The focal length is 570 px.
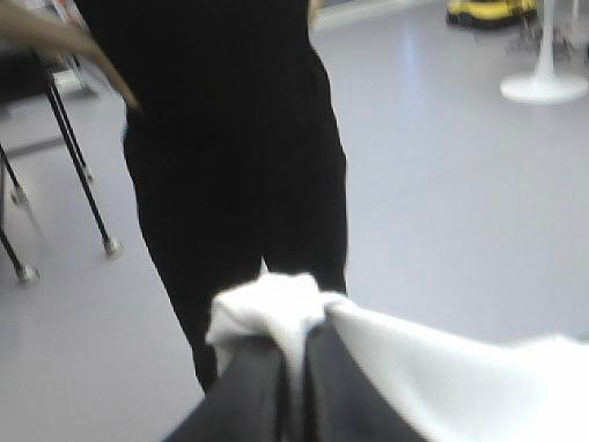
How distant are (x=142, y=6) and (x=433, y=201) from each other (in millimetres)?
1926

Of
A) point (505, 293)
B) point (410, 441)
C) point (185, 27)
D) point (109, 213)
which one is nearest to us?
point (410, 441)

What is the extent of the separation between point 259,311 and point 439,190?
244.3 centimetres

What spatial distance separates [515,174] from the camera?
97.27 inches

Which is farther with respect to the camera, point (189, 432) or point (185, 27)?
point (185, 27)

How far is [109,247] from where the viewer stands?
2585mm

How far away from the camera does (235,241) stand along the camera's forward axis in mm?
855

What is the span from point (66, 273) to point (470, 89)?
2.483 m

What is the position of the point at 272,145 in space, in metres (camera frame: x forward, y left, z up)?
(0.761, 0.029, 0.102)

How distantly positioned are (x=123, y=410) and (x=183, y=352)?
0.265 m

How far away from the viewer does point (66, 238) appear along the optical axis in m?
2.776

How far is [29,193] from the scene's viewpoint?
132.70 inches

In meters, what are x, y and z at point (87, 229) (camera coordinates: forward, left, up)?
(2.809, 1.013, -0.042)

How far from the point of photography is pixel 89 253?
260.4 cm

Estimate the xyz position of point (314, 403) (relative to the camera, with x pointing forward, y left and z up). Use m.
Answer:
(0.084, -0.003, -0.026)

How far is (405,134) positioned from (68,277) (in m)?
1.796

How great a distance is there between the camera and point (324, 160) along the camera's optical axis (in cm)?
82.1

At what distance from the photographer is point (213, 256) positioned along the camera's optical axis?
0.869m

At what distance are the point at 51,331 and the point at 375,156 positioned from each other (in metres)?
1.666

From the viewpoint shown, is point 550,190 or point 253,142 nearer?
point 253,142

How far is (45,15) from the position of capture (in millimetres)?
827

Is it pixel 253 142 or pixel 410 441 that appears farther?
pixel 253 142

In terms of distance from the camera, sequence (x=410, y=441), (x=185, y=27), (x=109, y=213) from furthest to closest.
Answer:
1. (x=109, y=213)
2. (x=185, y=27)
3. (x=410, y=441)
